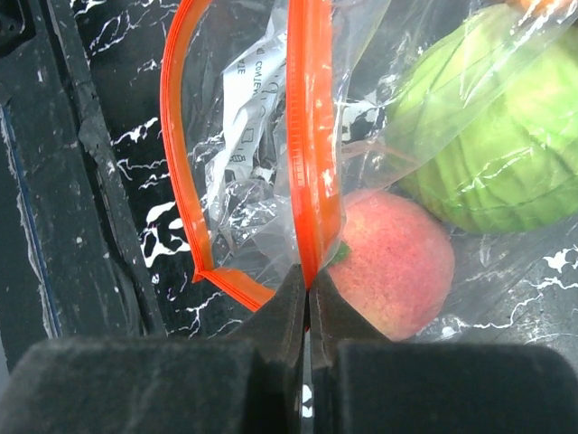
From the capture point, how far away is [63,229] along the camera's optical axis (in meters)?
0.319

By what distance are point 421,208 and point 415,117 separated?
4.3cm

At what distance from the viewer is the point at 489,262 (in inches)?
8.24

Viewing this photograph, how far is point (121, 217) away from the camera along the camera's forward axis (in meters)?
0.301

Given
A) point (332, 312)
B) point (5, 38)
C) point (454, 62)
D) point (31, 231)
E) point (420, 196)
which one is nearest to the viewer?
point (332, 312)

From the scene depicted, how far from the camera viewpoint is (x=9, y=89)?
1.161 ft

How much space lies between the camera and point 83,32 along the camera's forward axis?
33.0 cm

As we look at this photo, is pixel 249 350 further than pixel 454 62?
No

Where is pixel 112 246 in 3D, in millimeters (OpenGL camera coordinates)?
(-132, -22, -302)

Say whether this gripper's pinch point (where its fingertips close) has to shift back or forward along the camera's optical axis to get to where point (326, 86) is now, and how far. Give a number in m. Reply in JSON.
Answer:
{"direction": "back", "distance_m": 0.044}

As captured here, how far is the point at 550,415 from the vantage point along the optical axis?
29 mm

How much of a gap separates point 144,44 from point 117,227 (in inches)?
5.54

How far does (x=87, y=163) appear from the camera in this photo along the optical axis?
318mm

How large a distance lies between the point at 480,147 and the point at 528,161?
0.057ft

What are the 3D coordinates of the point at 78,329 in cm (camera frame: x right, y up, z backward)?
(-16.0, -8.6, -30.5)

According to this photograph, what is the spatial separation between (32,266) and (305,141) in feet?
1.006

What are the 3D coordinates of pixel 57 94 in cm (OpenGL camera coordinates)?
(-19.2, 10.2, -33.6)

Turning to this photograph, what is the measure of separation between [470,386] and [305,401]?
6.2 centimetres

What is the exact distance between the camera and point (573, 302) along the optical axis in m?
0.193

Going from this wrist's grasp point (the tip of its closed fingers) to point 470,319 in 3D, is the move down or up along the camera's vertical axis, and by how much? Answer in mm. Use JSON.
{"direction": "down", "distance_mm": 36}

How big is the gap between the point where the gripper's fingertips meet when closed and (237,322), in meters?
0.127

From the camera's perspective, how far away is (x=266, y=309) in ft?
0.323

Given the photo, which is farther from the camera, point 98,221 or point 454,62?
point 98,221

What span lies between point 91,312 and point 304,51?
0.277 m

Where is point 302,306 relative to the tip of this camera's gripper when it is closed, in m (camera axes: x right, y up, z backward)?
(-0.004, -0.003, 0.047)

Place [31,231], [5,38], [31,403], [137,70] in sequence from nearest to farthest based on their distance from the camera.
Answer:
[31,403] → [137,70] → [31,231] → [5,38]

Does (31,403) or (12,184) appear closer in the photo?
(31,403)
